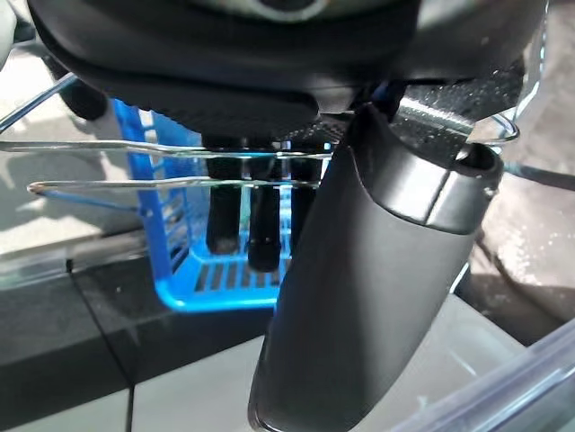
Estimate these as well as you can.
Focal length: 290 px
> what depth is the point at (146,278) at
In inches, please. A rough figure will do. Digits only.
22
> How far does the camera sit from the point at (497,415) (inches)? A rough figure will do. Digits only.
11
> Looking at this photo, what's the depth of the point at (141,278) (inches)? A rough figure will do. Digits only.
22
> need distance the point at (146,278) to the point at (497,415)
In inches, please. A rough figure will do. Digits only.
22
